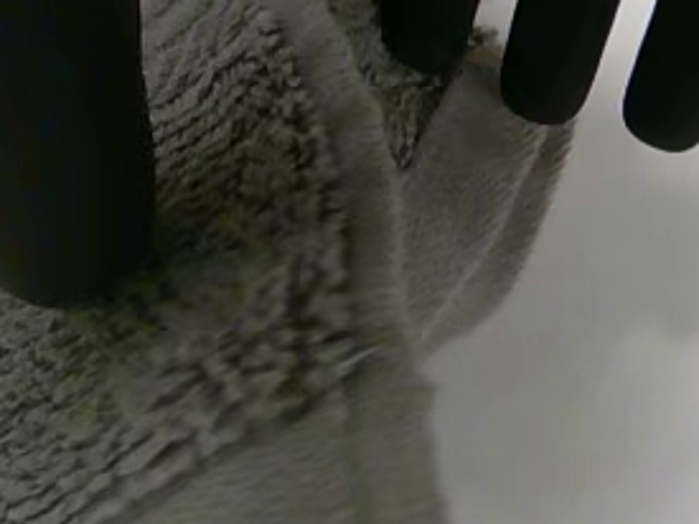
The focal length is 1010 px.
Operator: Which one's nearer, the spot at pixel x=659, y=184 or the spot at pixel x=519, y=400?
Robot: Pretty sure it's the spot at pixel x=519, y=400.
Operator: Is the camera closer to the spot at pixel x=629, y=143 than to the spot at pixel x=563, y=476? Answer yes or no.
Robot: no
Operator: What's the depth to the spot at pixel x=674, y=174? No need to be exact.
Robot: It's 21 centimeters away.
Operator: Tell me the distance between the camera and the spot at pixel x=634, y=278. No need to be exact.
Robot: Roughly 20 centimeters.
